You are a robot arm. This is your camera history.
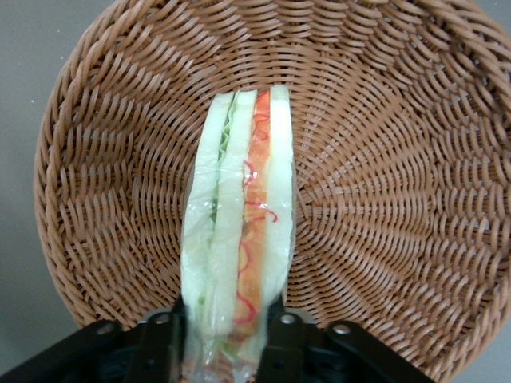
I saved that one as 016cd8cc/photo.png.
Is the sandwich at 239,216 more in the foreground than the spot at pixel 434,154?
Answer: Yes
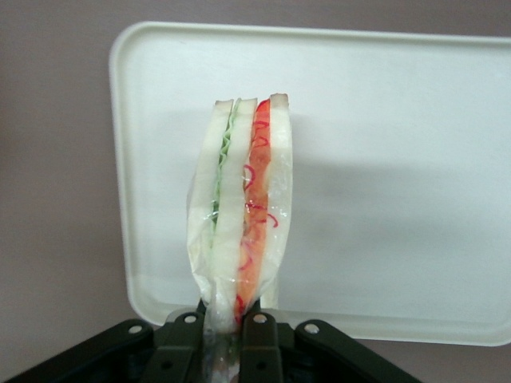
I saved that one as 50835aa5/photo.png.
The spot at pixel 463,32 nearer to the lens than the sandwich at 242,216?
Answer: No
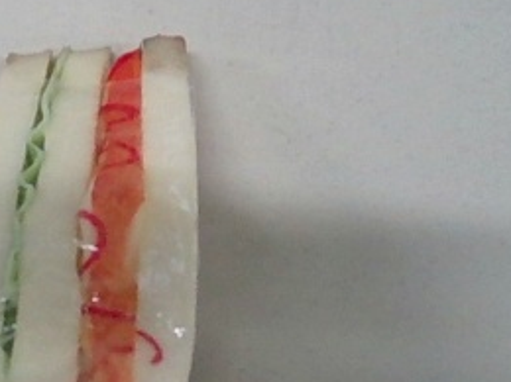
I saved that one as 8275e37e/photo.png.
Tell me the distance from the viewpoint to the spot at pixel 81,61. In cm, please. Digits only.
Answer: 18.9
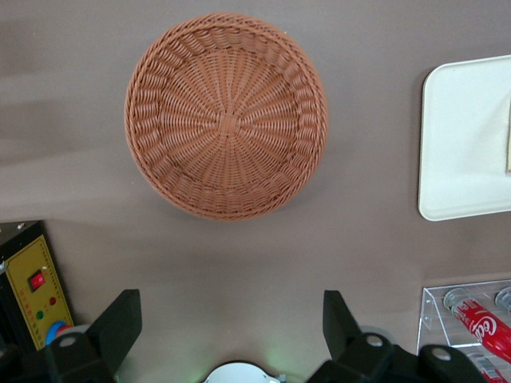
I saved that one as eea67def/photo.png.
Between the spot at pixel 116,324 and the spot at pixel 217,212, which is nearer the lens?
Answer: spot at pixel 116,324
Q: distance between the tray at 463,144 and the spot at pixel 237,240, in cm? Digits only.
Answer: 42.5
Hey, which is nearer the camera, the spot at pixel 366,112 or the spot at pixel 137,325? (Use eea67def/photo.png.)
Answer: spot at pixel 137,325
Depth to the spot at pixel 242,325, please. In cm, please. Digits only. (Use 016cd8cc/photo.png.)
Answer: 12.0
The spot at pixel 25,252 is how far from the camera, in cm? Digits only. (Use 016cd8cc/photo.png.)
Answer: 24.9
